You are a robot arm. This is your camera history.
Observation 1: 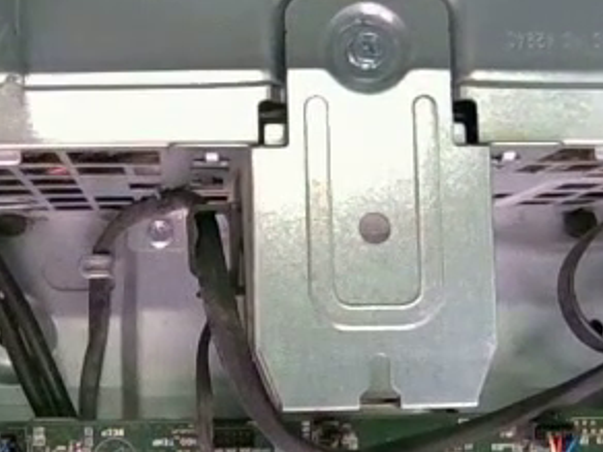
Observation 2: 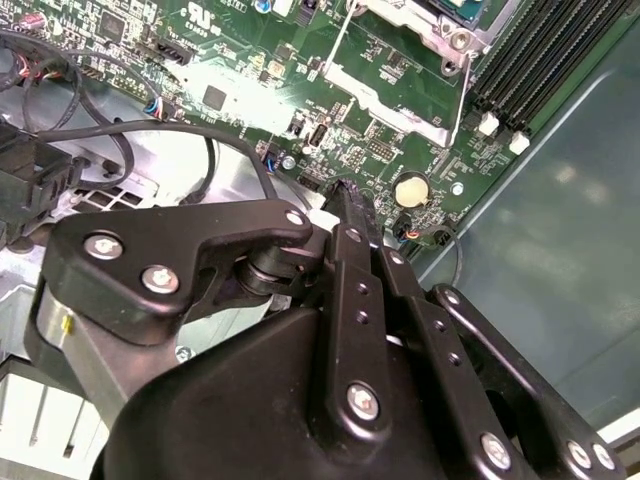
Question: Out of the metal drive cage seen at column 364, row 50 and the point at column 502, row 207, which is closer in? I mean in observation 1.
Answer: the metal drive cage seen at column 364, row 50

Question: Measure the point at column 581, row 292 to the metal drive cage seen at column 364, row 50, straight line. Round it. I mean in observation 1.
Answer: approximately 0.14 m

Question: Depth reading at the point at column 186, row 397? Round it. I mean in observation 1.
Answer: approximately 0.25 m

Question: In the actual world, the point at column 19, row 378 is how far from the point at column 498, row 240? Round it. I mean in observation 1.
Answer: approximately 0.16 m

